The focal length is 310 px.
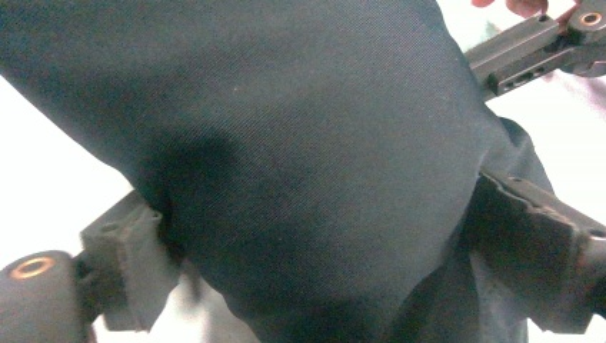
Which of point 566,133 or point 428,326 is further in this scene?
point 566,133

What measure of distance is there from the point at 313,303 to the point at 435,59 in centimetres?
6.2

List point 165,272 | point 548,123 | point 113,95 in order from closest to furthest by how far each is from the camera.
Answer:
point 113,95
point 165,272
point 548,123

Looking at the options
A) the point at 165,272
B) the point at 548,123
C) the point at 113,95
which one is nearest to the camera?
the point at 113,95

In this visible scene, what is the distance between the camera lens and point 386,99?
0.203 ft

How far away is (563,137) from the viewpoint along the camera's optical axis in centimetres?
19.3

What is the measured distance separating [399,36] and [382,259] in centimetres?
4.8

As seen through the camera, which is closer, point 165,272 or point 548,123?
point 165,272

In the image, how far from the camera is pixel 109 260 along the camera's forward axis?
0.06 meters

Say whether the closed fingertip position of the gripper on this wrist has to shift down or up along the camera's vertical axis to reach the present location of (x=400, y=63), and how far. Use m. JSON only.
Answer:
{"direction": "up", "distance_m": 0.028}

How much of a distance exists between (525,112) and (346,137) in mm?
185

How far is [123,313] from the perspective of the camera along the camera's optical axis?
66 mm

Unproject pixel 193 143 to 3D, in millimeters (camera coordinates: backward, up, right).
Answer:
(-60, 5, -21)

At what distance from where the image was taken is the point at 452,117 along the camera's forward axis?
0.07 m

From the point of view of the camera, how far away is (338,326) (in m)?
0.08

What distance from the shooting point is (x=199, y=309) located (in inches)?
4.28

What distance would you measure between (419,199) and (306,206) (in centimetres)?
2.7

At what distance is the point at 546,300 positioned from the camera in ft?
0.22

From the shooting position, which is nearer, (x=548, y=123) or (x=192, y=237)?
(x=192, y=237)

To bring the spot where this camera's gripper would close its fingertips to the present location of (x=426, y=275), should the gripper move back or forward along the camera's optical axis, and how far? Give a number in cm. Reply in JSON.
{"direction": "back", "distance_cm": 3.4}

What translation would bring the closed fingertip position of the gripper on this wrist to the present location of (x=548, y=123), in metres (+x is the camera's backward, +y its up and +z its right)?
(-0.081, 0.037, 0.145)

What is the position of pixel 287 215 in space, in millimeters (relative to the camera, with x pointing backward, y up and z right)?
(-64, -9, -3)

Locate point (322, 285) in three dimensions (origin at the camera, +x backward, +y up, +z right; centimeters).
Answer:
(-7.1, -2.6, 0.5)

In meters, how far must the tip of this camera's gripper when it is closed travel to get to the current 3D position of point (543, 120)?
0.17

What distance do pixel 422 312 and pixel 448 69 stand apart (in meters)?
0.06

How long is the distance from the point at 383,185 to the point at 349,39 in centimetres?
3.0

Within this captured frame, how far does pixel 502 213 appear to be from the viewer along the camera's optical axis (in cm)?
7.7
